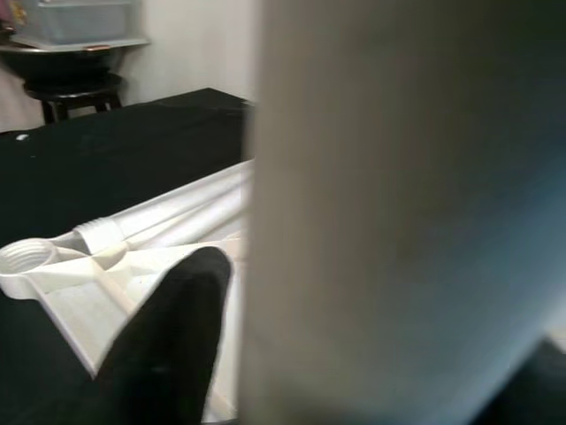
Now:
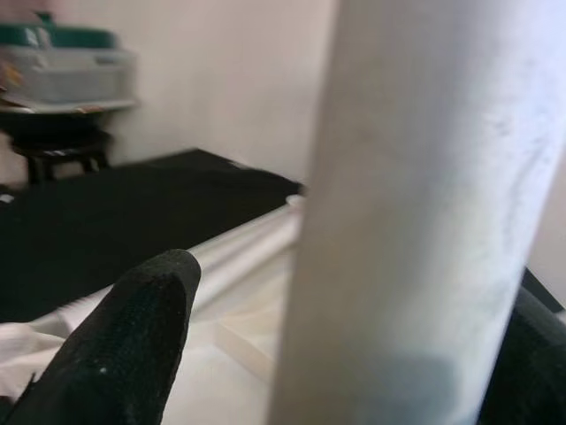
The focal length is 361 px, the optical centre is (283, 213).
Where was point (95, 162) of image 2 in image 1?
[109, 105]
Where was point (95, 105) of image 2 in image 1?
[104, 44]
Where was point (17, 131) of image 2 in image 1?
[27, 74]
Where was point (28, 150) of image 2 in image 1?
[42, 93]
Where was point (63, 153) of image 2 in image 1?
[75, 96]
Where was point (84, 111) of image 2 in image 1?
[91, 50]
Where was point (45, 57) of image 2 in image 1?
out of view
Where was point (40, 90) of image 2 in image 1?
[47, 28]
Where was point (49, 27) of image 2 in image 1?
out of view
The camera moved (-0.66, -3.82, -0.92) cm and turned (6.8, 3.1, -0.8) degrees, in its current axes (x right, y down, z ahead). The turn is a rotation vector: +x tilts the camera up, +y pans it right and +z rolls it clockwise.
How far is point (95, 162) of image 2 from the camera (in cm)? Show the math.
Same point in image 1: (109, 105)
Lens distortion: small
With the camera's turn undone = (109, 105) rotated by (-6.8, -3.1, 0.8) degrees = (91, 145)
Shift in y = 145 - 162 = -17 px
Pixels from centre = 145 - 213 = -68 px
Depth = (focal length * move down - pixels from centre * move ahead) / shift = (361 * (-3.82) - (-68) * (-0.92)) / (-17) = (-1379.02 - 62.56) / (-17) = -1441.58 / (-17) = 84.8 cm
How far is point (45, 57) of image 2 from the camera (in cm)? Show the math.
Same point in image 1: out of view, so can't triangulate
Estimated depth: about 75.0 cm
